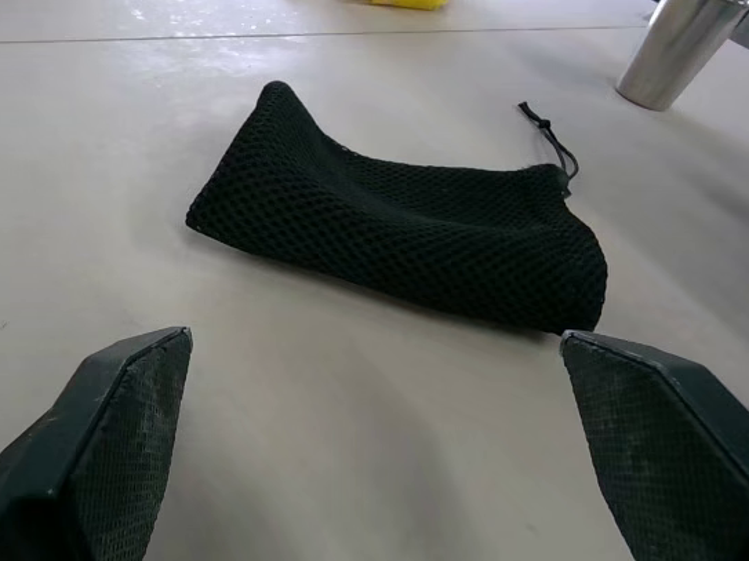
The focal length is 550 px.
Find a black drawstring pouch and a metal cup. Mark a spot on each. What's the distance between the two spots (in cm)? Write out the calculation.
Black drawstring pouch: at (486, 244), depth ≈ 17.6 cm
Metal cup: at (694, 19), depth ≈ 33.0 cm
Gap in the image plane ≈ 23.8 cm
Depth gap = 33.0 - 17.6 = 15.4 cm
Distance = √(gap in the image plane² + depth gap²) = √(23.8² + 15.4²) = 28.3 cm
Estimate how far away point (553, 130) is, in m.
0.299
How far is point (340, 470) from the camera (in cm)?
13.3
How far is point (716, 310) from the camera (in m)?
0.217
